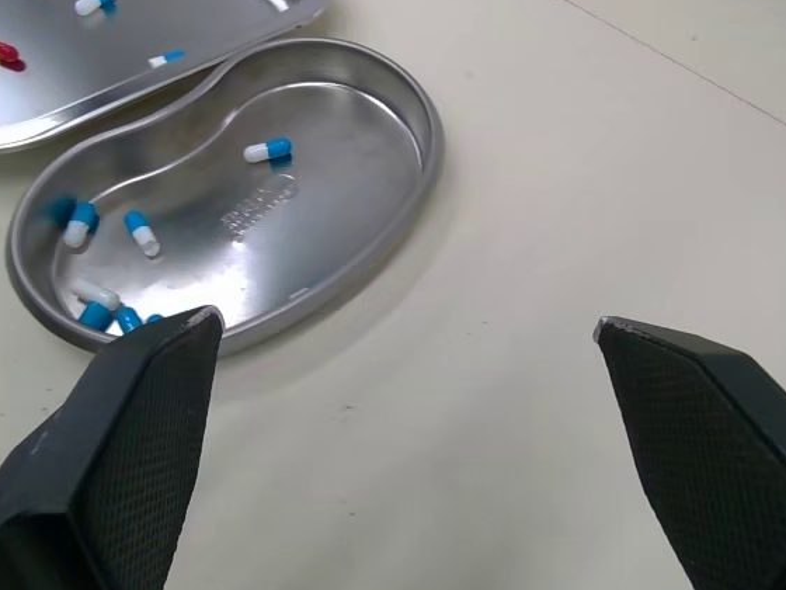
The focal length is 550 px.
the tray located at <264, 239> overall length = 17.5 centimeters
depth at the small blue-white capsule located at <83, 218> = 21.3 centimeters
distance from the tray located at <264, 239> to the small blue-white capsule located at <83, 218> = 7.0 centimeters
